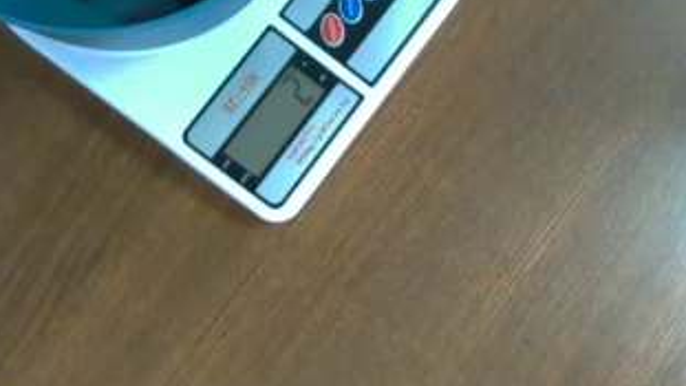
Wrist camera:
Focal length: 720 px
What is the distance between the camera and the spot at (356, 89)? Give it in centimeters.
33.7 centimeters

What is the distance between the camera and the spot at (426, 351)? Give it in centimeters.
33.3 centimeters

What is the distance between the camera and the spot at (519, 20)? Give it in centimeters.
36.1 centimeters

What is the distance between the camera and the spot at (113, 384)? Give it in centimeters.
33.0 centimeters

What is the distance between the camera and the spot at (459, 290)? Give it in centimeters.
33.8 centimeters

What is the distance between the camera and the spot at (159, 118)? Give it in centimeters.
32.8 centimeters

